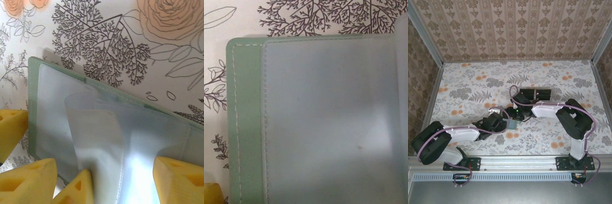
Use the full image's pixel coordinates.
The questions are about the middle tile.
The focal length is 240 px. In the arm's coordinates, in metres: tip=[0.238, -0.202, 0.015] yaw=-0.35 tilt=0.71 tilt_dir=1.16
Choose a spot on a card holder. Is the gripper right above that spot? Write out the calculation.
Card holder: at (246, 140)
Where the gripper would land: (327, 191)
Offset right in the image ≈ -0.031 m
Offset up in the image ≈ 0.020 m
Image right, in the arm's axes = (cos(yaw), sin(yaw)) = (cos(-0.35), sin(-0.35)) = (0.939, -0.343)
Image up, in the arm's axes = (-sin(yaw), cos(yaw)) = (0.343, 0.939)
Move = offset right × image right + offset up × image up = -0.031 × (0.939, -0.343) + 0.020 × (0.343, 0.939) = (-0.022, 0.029) m
New position = tip + move = (0.238, -0.202) + (-0.022, 0.029) = (0.216, -0.173) m
Distance to move = √((-0.022)² + 0.029²) = 0.036 m
Lined up (within 0.02 m)? 0.036 ≥ 0.02, so no
